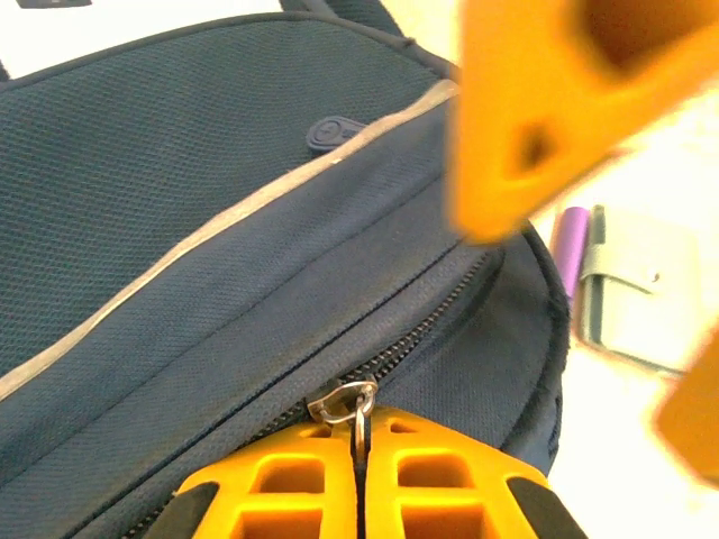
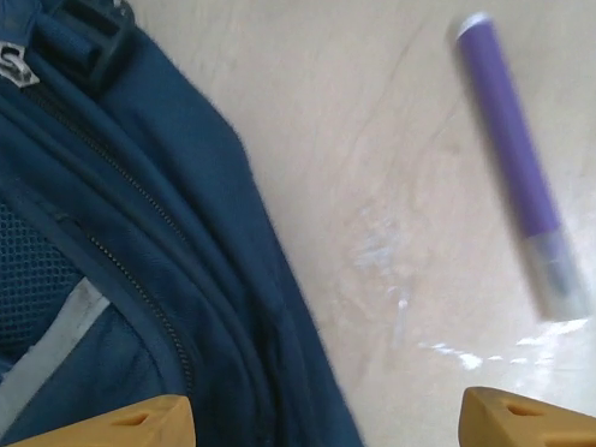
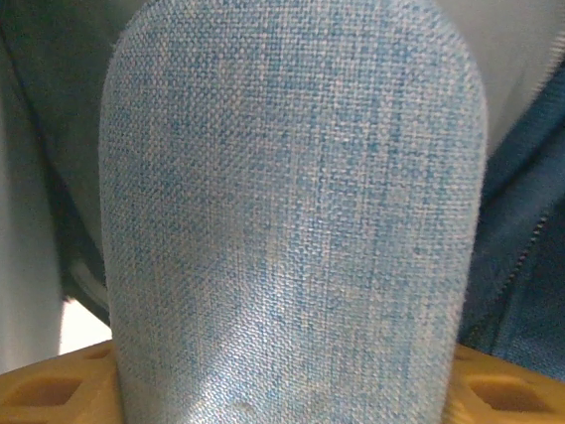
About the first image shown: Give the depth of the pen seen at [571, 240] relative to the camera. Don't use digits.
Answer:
twenty-eight centimetres
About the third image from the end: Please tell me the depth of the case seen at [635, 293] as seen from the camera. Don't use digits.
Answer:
twenty-eight centimetres
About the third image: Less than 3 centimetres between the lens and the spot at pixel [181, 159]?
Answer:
nope
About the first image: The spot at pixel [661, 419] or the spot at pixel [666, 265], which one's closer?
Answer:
the spot at pixel [661, 419]
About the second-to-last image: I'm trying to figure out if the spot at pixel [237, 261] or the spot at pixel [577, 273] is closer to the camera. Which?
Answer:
the spot at pixel [237, 261]
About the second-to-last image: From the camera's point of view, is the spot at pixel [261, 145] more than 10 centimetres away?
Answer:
yep
